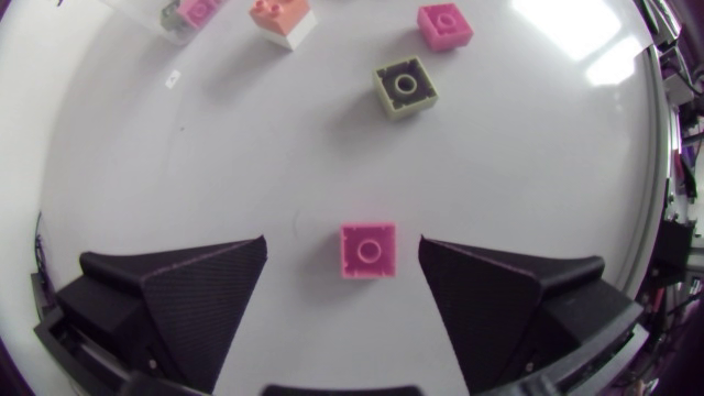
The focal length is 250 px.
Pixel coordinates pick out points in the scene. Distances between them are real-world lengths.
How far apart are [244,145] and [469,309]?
170mm

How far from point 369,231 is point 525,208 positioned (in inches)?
4.66

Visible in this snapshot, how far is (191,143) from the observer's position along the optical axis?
18.0 centimetres

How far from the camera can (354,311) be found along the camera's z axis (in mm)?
154

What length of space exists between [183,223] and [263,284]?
86mm

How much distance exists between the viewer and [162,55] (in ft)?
0.65

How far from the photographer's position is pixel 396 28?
16.7 centimetres

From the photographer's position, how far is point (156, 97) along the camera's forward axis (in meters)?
0.19

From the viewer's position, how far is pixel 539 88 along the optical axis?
0.489ft

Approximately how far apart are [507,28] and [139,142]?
37.1 centimetres

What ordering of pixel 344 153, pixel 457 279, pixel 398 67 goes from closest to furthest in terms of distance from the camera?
pixel 457 279
pixel 398 67
pixel 344 153

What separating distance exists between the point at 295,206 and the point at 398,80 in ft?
0.34

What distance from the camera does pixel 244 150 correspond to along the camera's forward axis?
17.3 cm

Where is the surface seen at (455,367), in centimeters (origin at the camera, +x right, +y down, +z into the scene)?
(9.0, 14.8, 13.9)

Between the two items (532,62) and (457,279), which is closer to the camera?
(457,279)

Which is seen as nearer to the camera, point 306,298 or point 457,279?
point 457,279

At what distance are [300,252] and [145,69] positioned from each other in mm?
268

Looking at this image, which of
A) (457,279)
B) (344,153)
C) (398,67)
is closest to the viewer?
(457,279)

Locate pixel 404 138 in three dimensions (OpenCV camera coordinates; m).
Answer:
(0.041, -0.027, 0.160)

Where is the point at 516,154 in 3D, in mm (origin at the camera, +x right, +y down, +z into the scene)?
(127, -18, 149)

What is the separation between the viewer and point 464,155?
6.06 inches

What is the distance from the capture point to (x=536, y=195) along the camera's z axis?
0.473ft

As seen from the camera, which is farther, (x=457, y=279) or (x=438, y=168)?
(x=438, y=168)
